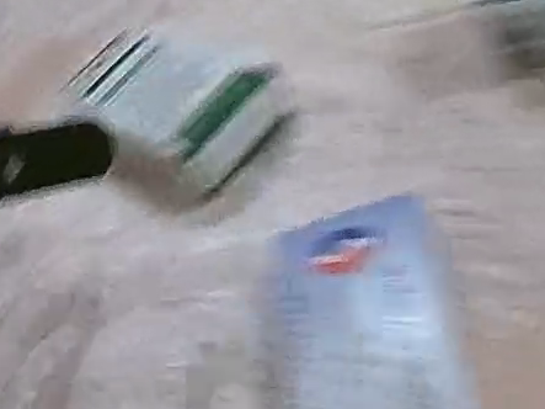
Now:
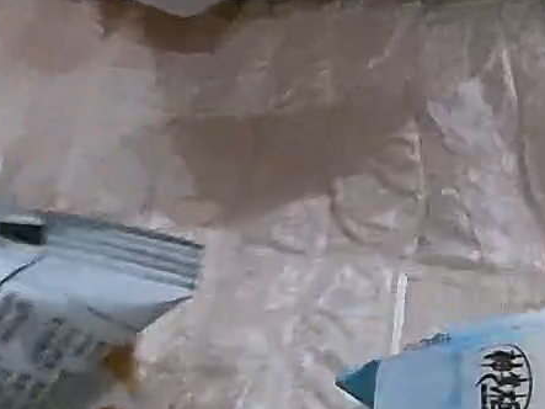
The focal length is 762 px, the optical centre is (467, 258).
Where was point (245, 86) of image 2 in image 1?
out of view
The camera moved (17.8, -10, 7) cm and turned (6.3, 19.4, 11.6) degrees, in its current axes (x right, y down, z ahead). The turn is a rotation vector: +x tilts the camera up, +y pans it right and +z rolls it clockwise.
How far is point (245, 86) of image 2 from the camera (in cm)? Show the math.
In image 1: out of view, so can't triangulate
Depth ≈ 20.7 cm
